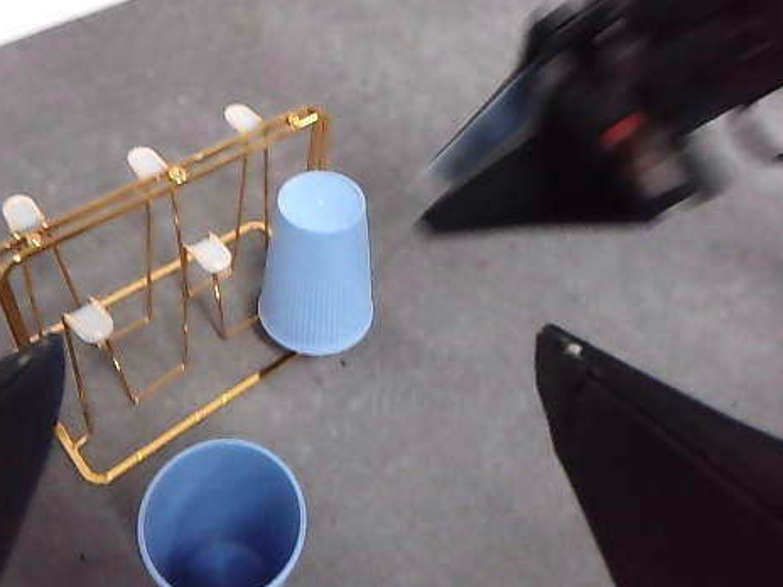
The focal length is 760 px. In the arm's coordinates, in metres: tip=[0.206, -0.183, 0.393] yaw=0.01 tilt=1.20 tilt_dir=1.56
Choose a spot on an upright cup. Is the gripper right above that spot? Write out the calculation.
Upright cup: at (223, 525)
Spot straight below the gripper: below the image
Offset right in the image: about -0.031 m
Offset up in the image: about 0.133 m
Image right, in the arm's axes = (cos(yaw), sin(yaw)) = (cos(0.01), sin(0.01)) = (1.000, 0.010)
Image up, in the arm's axes = (-sin(yaw), cos(yaw)) = (-0.010, 1.000)
Move = offset right * image right + offset up * image up = -0.031 * (1.000, 0.010) + 0.133 * (-0.010, 1.000) = (-0.032, 0.133) m
Goal = tip + move = (0.206, -0.183) + (-0.032, 0.133) = (0.174, -0.050) m
Length of the move = sqrt((-0.032)^2 + 0.133^2) = 0.137 m
Lined up (within 0.02 m)? 0.137 >= 0.02, so no
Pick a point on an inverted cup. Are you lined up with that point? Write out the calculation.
Inverted cup: at (318, 269)
Spot straight below the gripper: below the image
Offset right in the image: about 0.024 m
Offset up in the image: about 0.256 m
Image right, in the arm's axes = (cos(yaw), sin(yaw)) = (cos(0.01), sin(0.01)) = (1.000, 0.010)
Image up, in the arm's axes = (-sin(yaw), cos(yaw)) = (-0.010, 1.000)
Move = offset right * image right + offset up * image up = 0.024 * (1.000, 0.010) + 0.256 * (-0.010, 1.000) = (0.021, 0.256) m
Goal = tip + move = (0.206, -0.183) + (0.021, 0.256) = (0.227, 0.073) m
Length of the move = sqrt(0.021^2 + 0.256^2) = 0.257 m
Lined up (within 0.02 m)? 0.257 >= 0.02, so no
